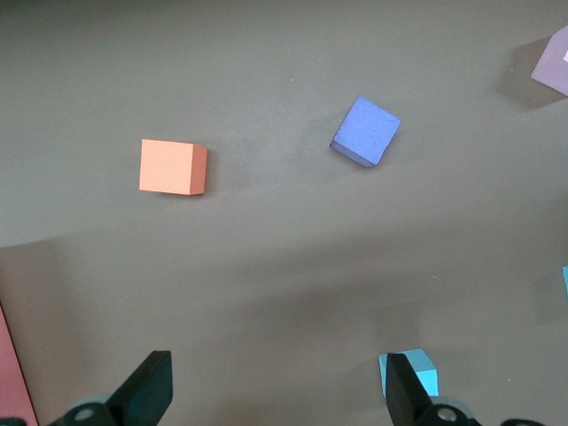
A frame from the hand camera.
Input: If we drive the gripper forward 0.6 m, do the fingertips go past the point where they'd be even with the resting block located at 366,132? Format: JSON
Output: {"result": true}
Input: Would a 0.1 m advance of the gripper push its fingertips past the spot where they're even with the orange cube located at 172,165? Format: JSON
Output: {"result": false}
Input: In relation to the orange cube located at 172,165, is the resting block located at 366,132 right or left in the image? Format: JSON
Output: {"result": "right"}
